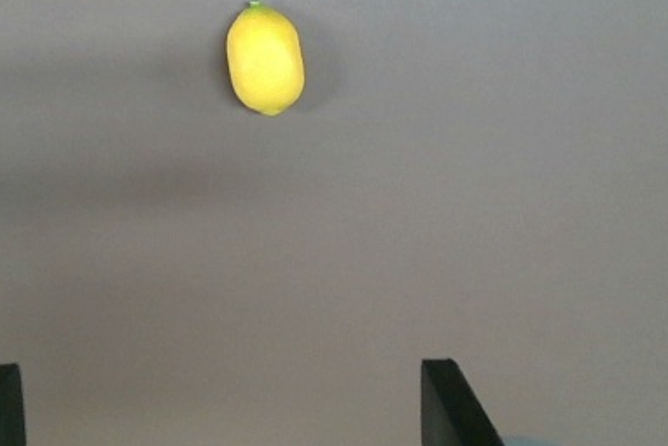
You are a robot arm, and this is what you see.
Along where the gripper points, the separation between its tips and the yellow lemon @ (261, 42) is 36.9cm.
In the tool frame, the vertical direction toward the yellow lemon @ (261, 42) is up.
